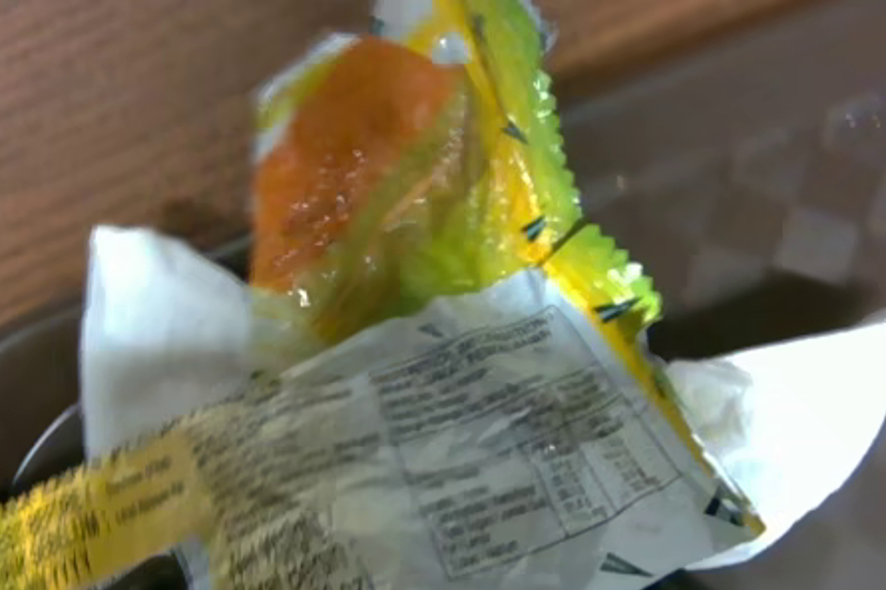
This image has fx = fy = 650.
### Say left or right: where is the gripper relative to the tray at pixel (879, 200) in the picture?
Left.

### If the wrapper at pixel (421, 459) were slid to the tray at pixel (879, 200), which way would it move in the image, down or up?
Up.

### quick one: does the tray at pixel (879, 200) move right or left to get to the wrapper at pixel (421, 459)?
Left.

